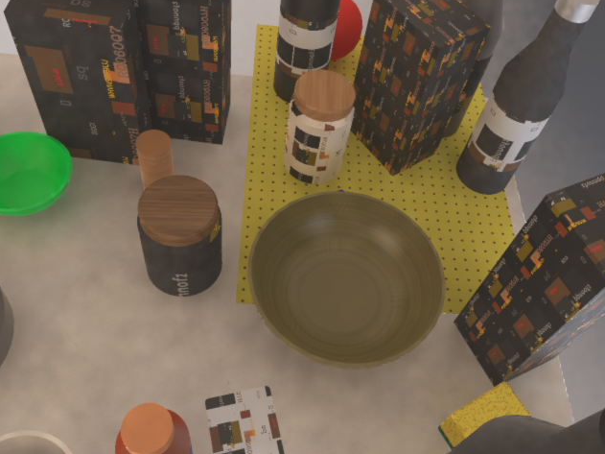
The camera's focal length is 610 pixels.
1. Which is at less depth: the box near (412, 74) or the bottle near (152, 433)?
a. the box b. the bottle
b.
2. Which is further into the scene, the point at (405, 257) or the point at (87, 11)?
a. the point at (405, 257) b. the point at (87, 11)
a.
3. For this image, determine the depth of the cylinder near (154, 155).
a. 25 cm b. 55 cm
b.
4. At what distance from the camera does the point at (570, 381) appear?
a. 265 cm b. 577 cm c. 1256 cm d. 121 cm
d.
